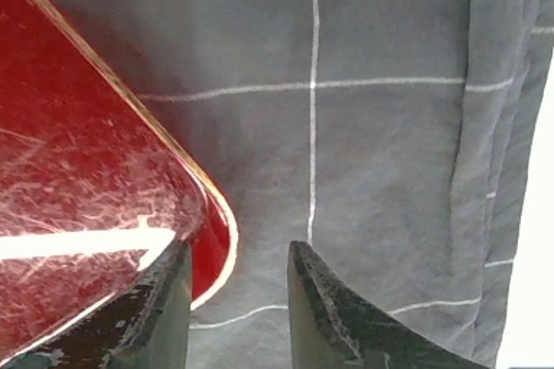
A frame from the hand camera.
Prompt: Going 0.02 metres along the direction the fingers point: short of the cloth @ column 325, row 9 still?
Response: yes

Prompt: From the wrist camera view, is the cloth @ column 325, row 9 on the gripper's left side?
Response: no

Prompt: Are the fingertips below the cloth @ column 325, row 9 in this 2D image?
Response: yes

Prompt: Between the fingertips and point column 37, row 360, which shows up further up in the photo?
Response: the fingertips

